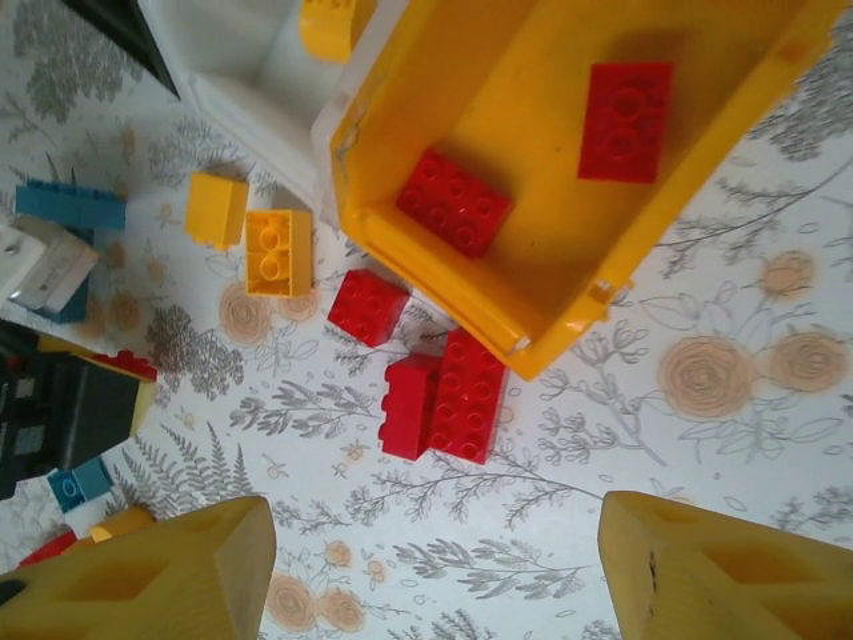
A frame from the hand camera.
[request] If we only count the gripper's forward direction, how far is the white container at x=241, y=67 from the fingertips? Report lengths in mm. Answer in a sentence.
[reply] Along the gripper's pointing direction, the white container at x=241, y=67 lies ahead of the fingertips by 249 mm.
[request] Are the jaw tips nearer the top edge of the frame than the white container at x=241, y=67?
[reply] No.
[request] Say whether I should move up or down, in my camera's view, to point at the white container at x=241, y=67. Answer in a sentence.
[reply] Per the wrist feed, pointing the jaws at the white container at x=241, y=67 needs a move up.
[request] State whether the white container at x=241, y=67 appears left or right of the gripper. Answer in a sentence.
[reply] To bring the tool in line with the white container at x=241, y=67, nudge it left.
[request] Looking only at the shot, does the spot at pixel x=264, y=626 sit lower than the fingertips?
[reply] Yes.
